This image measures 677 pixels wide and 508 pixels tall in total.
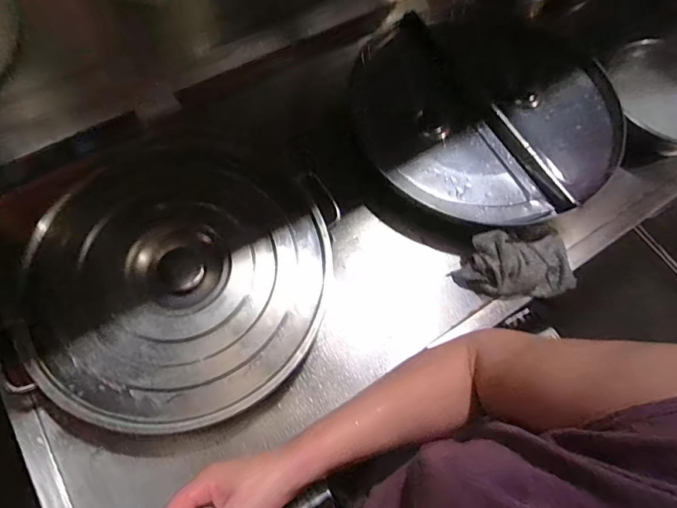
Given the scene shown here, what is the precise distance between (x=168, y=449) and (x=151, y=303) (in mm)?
188

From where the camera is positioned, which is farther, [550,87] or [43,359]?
[550,87]

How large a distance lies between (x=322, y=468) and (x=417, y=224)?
40.8 centimetres

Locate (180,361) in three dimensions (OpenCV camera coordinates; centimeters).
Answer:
(-19.9, 13.5, 54.2)

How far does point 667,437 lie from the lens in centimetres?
20.1

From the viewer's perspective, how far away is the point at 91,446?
0.552 metres

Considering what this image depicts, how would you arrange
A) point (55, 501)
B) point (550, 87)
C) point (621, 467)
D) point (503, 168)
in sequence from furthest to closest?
point (550, 87), point (503, 168), point (55, 501), point (621, 467)

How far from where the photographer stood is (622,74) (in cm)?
87.1

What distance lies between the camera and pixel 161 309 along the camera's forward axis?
22.51 inches

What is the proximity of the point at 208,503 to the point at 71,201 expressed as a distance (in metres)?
0.457

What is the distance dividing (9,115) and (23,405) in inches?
14.59

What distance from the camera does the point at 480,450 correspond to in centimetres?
30.1

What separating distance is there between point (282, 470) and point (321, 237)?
329mm

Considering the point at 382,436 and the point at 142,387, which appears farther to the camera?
the point at 142,387

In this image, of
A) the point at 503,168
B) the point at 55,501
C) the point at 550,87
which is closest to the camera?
the point at 55,501

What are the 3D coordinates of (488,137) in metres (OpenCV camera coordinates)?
(0.248, -0.193, 0.714)

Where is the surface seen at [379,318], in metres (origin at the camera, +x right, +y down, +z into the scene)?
(0.061, 0.098, 0.652)

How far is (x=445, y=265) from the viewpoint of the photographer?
68.0 cm

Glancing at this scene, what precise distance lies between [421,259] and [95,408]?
1.594 ft

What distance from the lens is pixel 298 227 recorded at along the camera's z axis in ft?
2.053

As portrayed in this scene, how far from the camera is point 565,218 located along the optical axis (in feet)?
2.830

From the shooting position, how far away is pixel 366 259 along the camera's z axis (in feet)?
2.238

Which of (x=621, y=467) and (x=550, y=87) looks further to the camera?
(x=550, y=87)
